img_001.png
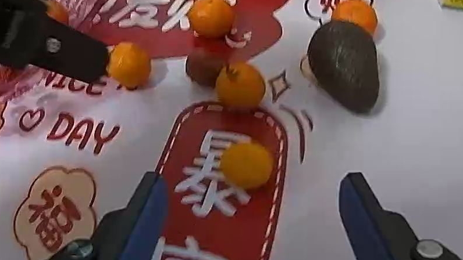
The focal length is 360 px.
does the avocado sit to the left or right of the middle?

right

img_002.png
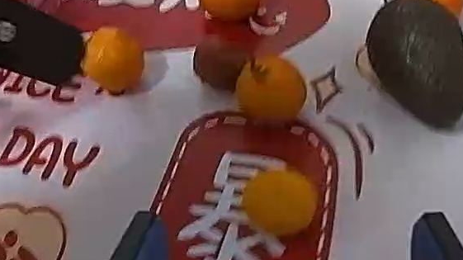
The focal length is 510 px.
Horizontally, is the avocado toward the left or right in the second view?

right

